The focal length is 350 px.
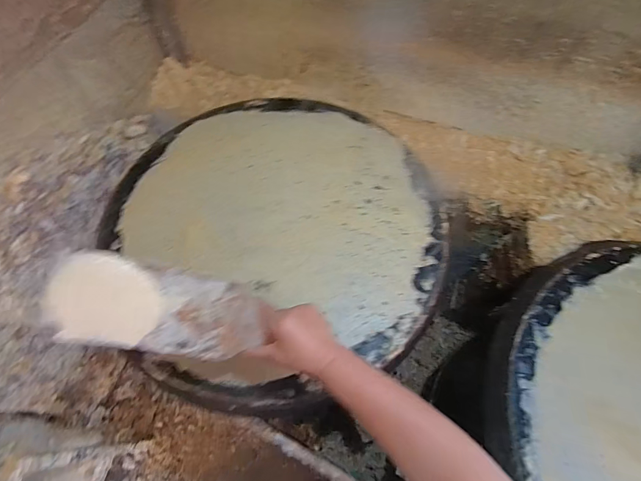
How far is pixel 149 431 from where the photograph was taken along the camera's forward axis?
45.39 inches

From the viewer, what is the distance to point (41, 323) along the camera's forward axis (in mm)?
410

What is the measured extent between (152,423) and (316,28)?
1270 millimetres

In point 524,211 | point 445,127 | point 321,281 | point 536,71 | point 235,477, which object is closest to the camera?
point 321,281

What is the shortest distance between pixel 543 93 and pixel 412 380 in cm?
98.6

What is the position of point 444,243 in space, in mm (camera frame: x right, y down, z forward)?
(220, 6, 621)

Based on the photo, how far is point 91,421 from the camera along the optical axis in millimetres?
1125

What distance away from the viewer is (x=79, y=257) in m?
0.419

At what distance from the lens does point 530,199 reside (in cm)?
79.2

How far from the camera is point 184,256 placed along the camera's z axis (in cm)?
61.8

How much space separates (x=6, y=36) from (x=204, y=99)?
0.433 meters

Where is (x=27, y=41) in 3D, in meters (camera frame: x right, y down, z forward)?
(-0.537, -0.366, 0.644)

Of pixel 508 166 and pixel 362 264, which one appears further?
pixel 508 166

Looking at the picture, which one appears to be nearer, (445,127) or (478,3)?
(478,3)

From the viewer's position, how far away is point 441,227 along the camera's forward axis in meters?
0.639

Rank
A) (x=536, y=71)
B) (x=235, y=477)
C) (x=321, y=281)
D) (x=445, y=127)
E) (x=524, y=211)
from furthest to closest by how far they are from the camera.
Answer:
(x=235, y=477) > (x=445, y=127) > (x=524, y=211) > (x=536, y=71) > (x=321, y=281)

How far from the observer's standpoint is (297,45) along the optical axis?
833 mm

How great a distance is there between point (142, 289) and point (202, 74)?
2.491 ft

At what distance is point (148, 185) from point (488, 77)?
2.443ft

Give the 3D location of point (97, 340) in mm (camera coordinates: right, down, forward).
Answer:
(-272, 122, 429)

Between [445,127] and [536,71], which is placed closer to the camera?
[536,71]

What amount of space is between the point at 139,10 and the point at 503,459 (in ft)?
3.702

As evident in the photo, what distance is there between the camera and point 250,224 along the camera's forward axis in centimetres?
64.8
